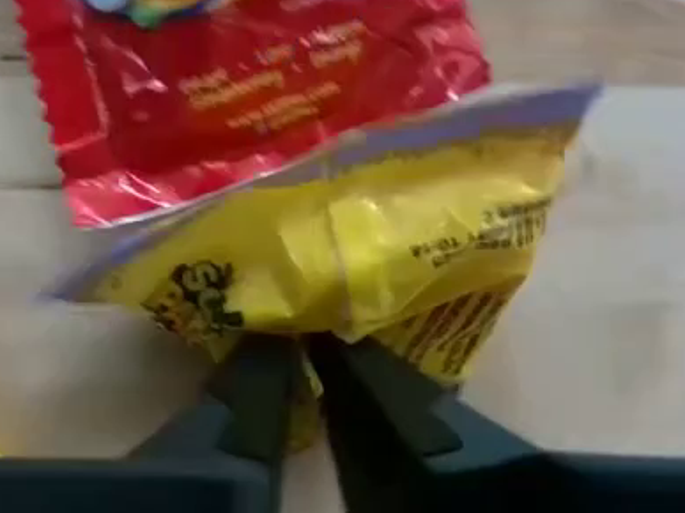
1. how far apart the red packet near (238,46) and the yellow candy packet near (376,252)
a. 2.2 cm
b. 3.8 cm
b.
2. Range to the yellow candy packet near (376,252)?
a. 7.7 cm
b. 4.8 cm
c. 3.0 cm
a.
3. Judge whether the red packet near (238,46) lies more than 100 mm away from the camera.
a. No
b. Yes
a.
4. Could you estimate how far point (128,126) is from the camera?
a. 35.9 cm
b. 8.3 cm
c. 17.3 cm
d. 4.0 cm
b.
